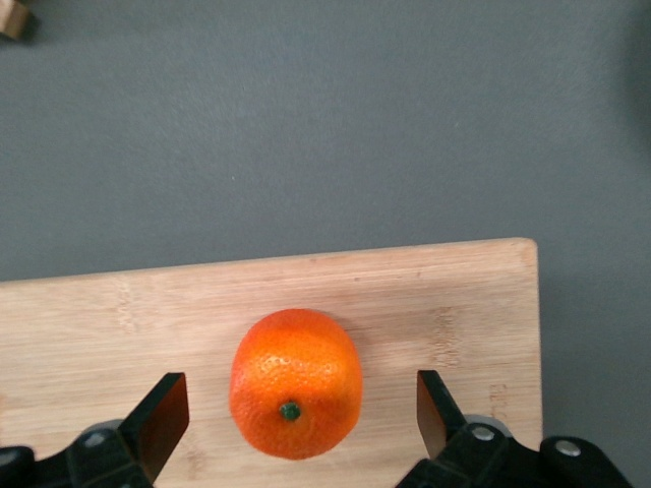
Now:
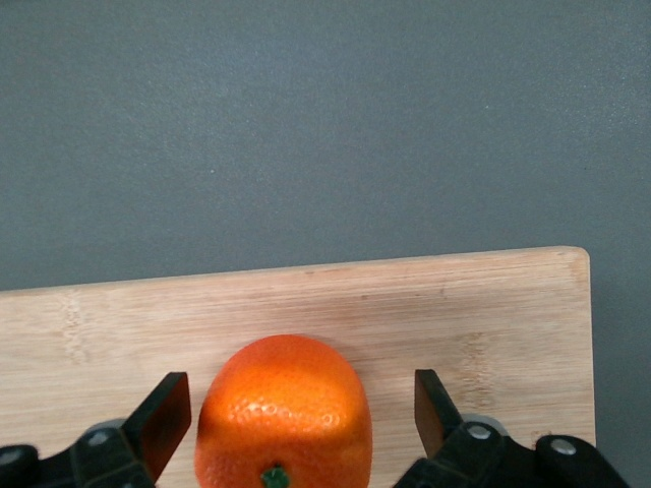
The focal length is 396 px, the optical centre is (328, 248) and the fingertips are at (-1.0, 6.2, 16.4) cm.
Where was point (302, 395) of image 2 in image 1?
[309, 350]
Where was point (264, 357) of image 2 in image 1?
[279, 324]
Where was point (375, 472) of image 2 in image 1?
[366, 418]
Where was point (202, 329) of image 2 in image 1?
[228, 306]
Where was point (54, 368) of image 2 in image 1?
[110, 337]
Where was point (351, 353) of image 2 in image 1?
[346, 323]
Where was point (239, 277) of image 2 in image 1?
[257, 263]
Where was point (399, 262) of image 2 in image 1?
[384, 251]
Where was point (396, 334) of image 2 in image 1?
[382, 309]
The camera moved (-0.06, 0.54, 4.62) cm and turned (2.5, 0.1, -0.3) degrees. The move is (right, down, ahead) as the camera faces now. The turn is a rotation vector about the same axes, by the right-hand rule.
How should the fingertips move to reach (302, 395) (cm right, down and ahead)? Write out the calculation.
Same point in image 1: (309, 350)
Lens distortion: small, but the parallax is too slight for a reliable depth
Estimated depth ≈ 13.7 cm
Right of the camera = (x − centre x) × depth ÷ focal length = (302 − 328) × 13.7 ÷ 396 = -0.9 cm
Down from the camera = (y − centre y) × depth ÷ focal length = (395 − 248) × 13.7 ÷ 396 = 5.1 cm
From the fingertips = (right, down, depth) − fingertips = (-0.9, 5.1, 13.7) − (-1.0, 6.2, 16.4) = (0.1, -1.1, -2.7) cm
Between the fingers? maybe
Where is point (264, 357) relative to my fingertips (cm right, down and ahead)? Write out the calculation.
Same point in image 1: (279, 324)
Lens distortion: small
Without the rotation = (279, 324) rotated by (-2.5, -0.1, 0.3) degrees = (277, 342)
Shift in y = 342 − 357 = -15 px
Pixels from centre = 342 − 248 = 94 px
Depth = (focal length × move down − pixels from centre × move ahead) ÷ shift = (396 × 0.54 − 94 × 4.62) ÷ (-15) = (213.84 − 434.28) ÷ (-15) = -220.44 ÷ (-15) = 14.7 cm
Right of the camera = (x − centre x) × depth ÷ focal length = (264 − 328) × 14.7 ÷ 396 = -2.4 cm
Down from the camera = (y − centre y) × depth ÷ focal length = (357 − 248) × 14.7 ÷ 396 = 4.0 cm
From the fingertips = (right, down, depth) − fingertips = (-2.4, 4.0, 14.7) − (-1.0, 6.2, 16.4) = (-1.4, -2.2, -1.7) cm
Between the fingers? no
